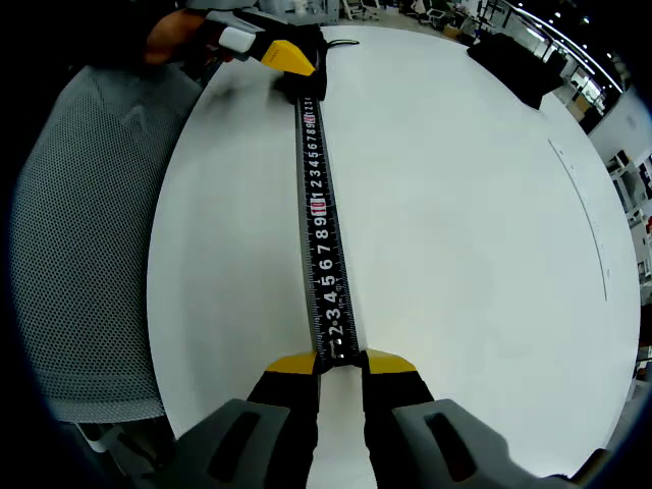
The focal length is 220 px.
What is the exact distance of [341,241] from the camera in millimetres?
149

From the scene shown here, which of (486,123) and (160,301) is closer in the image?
(160,301)

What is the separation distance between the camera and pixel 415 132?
183 millimetres

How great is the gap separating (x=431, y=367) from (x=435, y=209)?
0.391 ft

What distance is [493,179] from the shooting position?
169mm

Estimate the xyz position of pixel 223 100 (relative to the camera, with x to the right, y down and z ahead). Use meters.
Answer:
(-0.148, -0.199, 0.209)

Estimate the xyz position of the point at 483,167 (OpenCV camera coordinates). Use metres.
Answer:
(0.154, -0.085, 0.173)

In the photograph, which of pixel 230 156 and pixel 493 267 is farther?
pixel 230 156

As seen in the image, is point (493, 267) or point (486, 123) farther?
point (486, 123)

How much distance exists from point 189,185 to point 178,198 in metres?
0.016

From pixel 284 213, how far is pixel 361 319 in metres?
0.093

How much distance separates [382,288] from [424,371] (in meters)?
0.067

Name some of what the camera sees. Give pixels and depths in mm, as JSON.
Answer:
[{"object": "blade", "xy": [321, 234], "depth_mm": 134}]

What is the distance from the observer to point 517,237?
150 mm

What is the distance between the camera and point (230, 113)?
0.197 metres

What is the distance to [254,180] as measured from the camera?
0.542 feet

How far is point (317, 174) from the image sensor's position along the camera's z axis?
0.149 m

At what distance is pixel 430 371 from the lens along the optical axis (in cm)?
12.2
